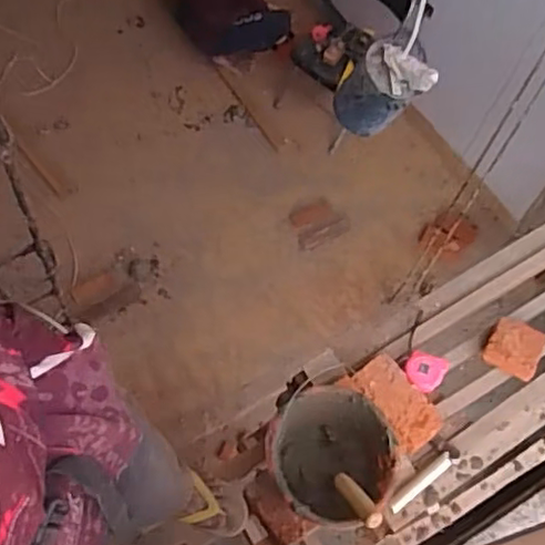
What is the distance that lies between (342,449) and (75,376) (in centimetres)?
94.1

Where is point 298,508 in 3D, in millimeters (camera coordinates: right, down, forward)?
(47, 426, 1234)

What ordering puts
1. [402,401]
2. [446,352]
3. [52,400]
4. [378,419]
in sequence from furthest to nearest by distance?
[446,352]
[402,401]
[378,419]
[52,400]

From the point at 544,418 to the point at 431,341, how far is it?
307 millimetres

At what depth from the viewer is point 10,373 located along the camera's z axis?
15.75 inches

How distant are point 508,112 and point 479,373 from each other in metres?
1.233

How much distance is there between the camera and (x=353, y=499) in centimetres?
122.9

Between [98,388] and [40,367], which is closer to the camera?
[40,367]

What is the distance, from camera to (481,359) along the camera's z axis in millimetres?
1684

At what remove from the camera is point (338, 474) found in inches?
51.78

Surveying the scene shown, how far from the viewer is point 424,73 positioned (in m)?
1.506

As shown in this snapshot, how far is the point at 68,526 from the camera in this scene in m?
0.461

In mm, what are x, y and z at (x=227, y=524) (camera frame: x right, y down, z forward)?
(-88, 493, 1332)

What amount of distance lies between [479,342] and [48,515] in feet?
4.735

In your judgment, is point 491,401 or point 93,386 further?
point 491,401

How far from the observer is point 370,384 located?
1535 mm

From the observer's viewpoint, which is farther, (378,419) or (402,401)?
(402,401)

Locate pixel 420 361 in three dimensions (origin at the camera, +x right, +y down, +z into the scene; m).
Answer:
(0.340, 0.207, 1.613)

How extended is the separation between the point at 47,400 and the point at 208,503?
3.077 ft

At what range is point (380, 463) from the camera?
4.332ft

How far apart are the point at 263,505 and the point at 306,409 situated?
0.711ft

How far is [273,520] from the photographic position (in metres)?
1.373

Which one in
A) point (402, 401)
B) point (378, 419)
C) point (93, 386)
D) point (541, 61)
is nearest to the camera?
point (93, 386)
